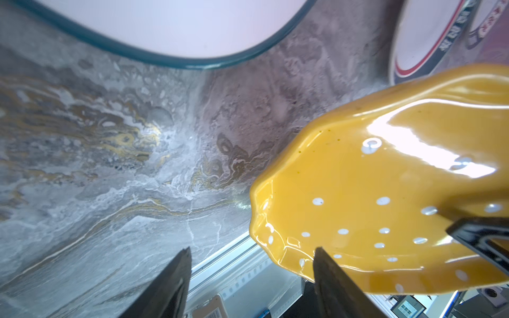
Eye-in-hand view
side-to-side offset of the yellow dotted plate at 398,162 from fingertips
Report lengths in centimetres. Just the number. Positive means right.
+8.4

How far forward along the tool axis does the yellow dotted plate at 398,162 sit relative to the gripper's fingertips in centimetres? Just the number.
2.8

